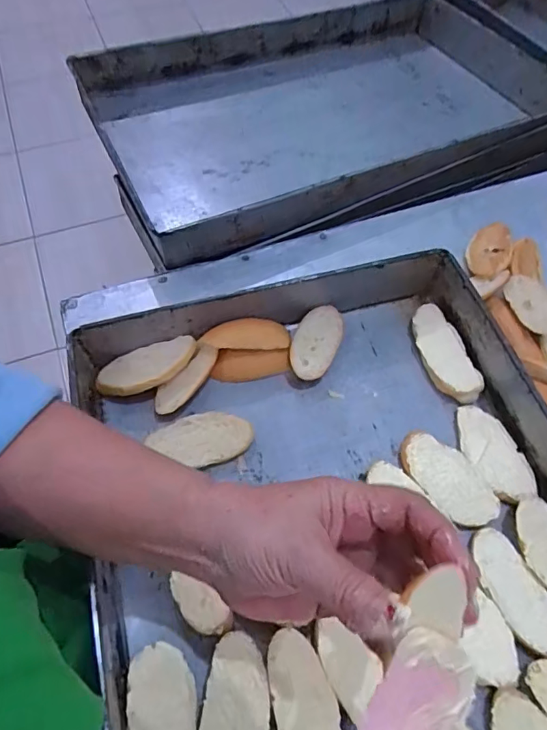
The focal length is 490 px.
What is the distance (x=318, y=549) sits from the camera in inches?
8.67

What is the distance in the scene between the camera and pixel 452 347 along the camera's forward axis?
0.468 meters

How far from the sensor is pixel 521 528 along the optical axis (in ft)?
1.264

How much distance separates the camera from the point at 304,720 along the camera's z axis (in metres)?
0.326

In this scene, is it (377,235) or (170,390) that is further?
(377,235)

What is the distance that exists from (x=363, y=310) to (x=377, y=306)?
0.054 ft

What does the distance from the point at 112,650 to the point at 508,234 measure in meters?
0.554

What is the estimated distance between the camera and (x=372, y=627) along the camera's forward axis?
8.19 inches

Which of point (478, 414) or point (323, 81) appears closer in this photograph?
point (478, 414)

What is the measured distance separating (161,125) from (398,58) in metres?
0.430

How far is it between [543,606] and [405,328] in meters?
0.259

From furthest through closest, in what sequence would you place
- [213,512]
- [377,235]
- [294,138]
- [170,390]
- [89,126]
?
[89,126]
[294,138]
[377,235]
[170,390]
[213,512]

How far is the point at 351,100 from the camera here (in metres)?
0.743

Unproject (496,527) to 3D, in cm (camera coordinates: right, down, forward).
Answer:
(17.8, 12.9, 39.4)

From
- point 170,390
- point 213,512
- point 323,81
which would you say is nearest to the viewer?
point 213,512

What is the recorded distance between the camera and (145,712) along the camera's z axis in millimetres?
320

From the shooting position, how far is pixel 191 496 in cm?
26.2

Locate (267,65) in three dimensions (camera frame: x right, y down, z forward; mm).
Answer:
(-9, -486, 777)

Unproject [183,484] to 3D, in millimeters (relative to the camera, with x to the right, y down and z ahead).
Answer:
(-48, 64, 266)

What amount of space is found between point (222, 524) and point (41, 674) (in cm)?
9.4

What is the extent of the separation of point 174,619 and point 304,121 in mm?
651

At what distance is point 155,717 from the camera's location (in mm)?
321

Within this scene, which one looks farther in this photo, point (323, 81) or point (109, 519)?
point (323, 81)
